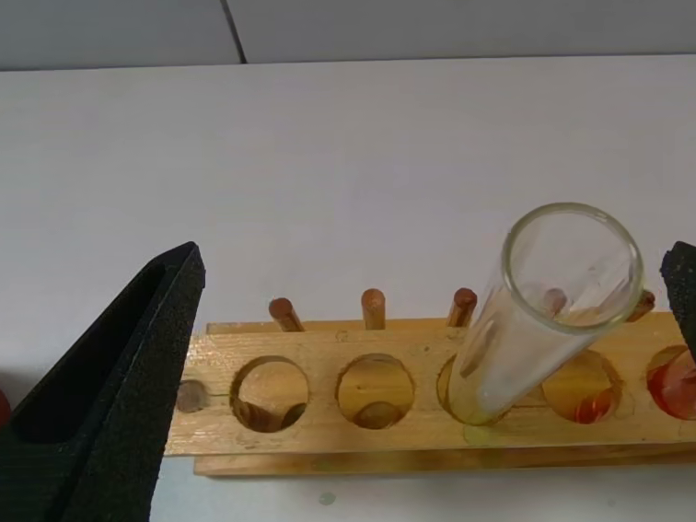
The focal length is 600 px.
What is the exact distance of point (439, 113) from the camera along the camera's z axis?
0.322 m

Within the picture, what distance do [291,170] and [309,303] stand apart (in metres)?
0.075

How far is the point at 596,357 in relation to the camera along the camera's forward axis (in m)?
0.173

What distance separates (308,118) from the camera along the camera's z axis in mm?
327

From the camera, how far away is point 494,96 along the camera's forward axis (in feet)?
1.062

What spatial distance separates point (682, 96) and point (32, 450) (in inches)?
13.67

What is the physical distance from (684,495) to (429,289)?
13.8 centimetres

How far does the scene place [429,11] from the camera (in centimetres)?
30.6

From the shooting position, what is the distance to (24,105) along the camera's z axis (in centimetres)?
34.6

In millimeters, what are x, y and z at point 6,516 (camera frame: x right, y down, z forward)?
(-37, 28, 66)

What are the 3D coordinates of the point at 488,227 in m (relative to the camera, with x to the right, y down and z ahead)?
(0.070, -0.016, 0.291)

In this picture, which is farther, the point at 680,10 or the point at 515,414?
the point at 680,10

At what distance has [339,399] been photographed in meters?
0.176

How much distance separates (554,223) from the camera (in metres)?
0.078

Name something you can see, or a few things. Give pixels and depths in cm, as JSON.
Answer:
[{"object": "wooden rack", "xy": [320, 432], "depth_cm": 16.8}, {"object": "yellow test tube", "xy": [531, 340], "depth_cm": 8.2}]

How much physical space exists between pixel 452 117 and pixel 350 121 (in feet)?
0.181

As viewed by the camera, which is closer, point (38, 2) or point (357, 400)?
point (357, 400)

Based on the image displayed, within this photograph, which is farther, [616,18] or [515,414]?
[616,18]
